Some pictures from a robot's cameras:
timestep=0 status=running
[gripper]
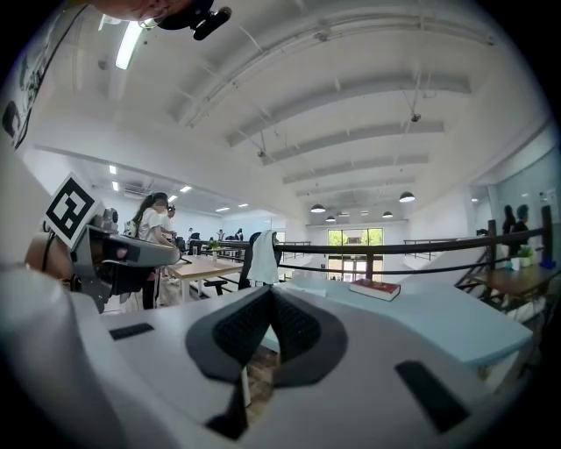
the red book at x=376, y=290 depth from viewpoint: 0.58 m
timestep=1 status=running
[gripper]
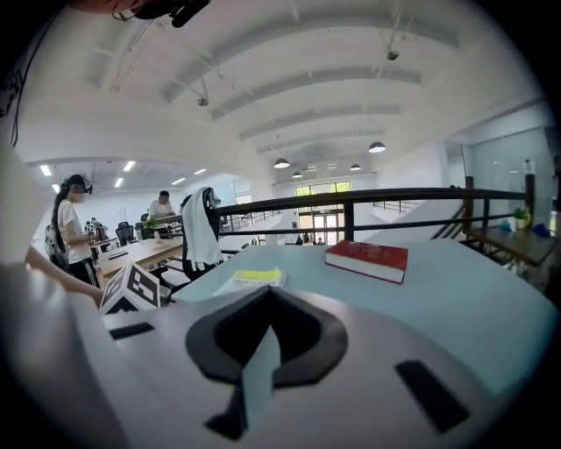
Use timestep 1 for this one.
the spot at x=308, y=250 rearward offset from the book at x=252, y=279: 0.22 m
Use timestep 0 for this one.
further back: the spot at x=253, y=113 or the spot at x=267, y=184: the spot at x=267, y=184
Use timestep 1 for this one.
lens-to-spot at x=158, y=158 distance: 1.93 m
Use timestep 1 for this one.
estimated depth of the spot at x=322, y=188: 5.80 m
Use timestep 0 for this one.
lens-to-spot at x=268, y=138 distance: 3.18 m
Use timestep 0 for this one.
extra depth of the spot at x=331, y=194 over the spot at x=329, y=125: 3.35 m
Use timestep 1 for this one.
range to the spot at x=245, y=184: 5.07 m
